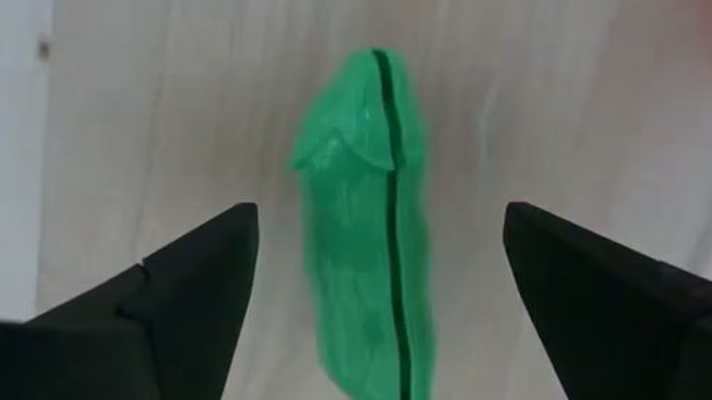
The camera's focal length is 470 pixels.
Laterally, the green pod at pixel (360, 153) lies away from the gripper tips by 0.6 cm to the left.
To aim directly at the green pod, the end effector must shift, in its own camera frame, up.
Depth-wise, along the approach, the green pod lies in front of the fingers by 1.5 cm.
